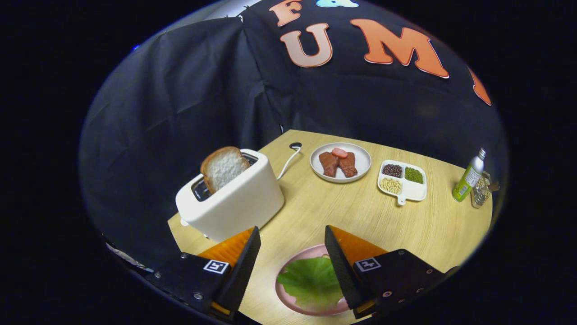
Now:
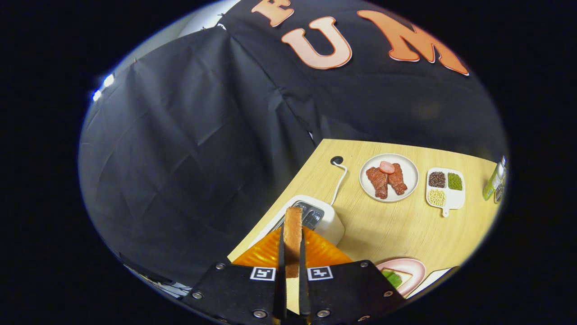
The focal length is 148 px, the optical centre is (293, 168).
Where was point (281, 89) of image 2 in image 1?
[265, 80]
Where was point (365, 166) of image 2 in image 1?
[319, 150]
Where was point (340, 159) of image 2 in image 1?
[299, 144]
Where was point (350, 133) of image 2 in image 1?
[318, 130]
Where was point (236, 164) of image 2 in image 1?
[204, 139]
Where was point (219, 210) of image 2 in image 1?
[176, 181]
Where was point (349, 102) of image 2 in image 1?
[322, 99]
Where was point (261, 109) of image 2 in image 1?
[242, 95]
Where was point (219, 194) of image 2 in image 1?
[181, 165]
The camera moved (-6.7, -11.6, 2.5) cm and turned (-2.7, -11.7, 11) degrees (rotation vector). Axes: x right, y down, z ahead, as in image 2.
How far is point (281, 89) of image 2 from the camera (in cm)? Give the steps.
Same point in image 1: (265, 80)
Lens distortion: too large to triangulate
Estimated depth ≈ 79.7 cm
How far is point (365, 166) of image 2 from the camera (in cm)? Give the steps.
Same point in image 1: (319, 150)
Lens distortion: too large to triangulate
Estimated depth ≈ 46.1 cm
